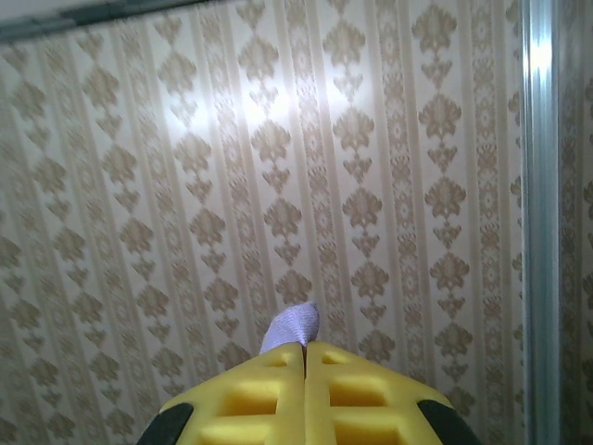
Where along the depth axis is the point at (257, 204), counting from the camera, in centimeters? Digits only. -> 64.6
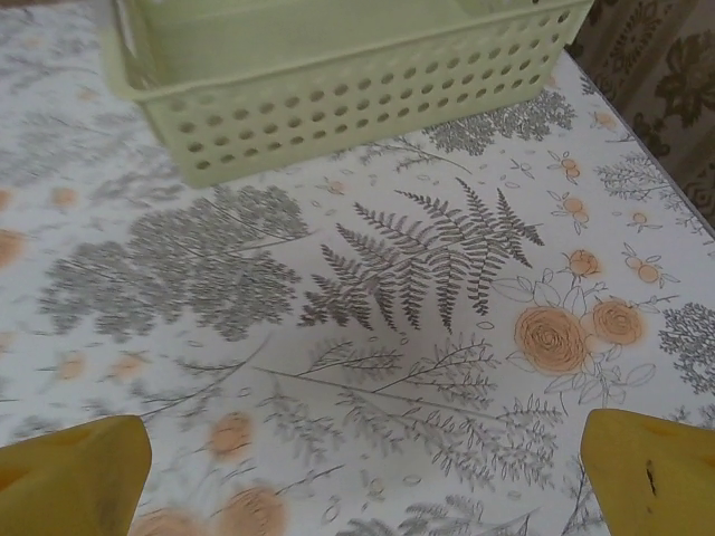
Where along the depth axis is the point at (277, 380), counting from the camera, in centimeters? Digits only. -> 22.3
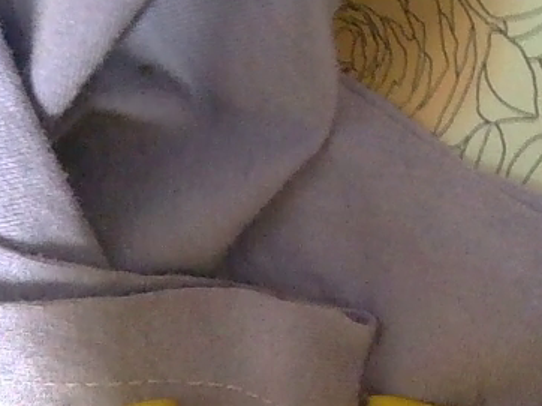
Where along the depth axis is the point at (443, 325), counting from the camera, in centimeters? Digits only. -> 8.7
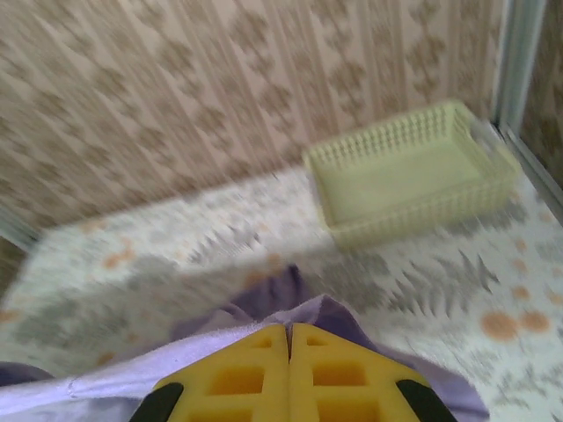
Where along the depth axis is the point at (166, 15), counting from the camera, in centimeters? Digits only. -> 55.3
